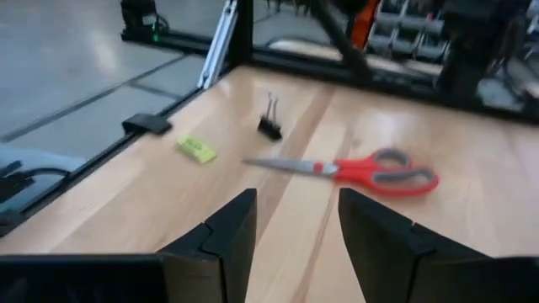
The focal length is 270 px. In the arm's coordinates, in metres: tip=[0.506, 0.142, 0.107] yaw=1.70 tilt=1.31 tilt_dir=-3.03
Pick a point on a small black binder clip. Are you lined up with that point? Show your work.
Small black binder clip: at (269, 126)
Where the gripper would land if lowered vertically: below the picture
Error right in the picture ≈ -0.007 m
Error up in the picture ≈ 0.208 m
Picture right, in the arm's axes = (cos(yaw), sin(yaw)) = (cos(1.70), sin(1.70)) = (-0.129, 0.992)
Picture up, in the arm's axes = (-sin(yaw), cos(yaw)) = (-0.992, -0.129)
Move = error right × picture right + error up × picture up = -0.007 × (-0.129, 0.992) + 0.208 × (-0.992, -0.129) = (-0.205, -0.034) m
Goal = tip + move = (0.506, 0.142) + (-0.205, -0.034) = (0.301, 0.108) m
Distance to move = √((-0.205)² + (-0.034)²) = 0.208 m
Lined up (within 0.02 m)? 0.208 ≥ 0.02, so no
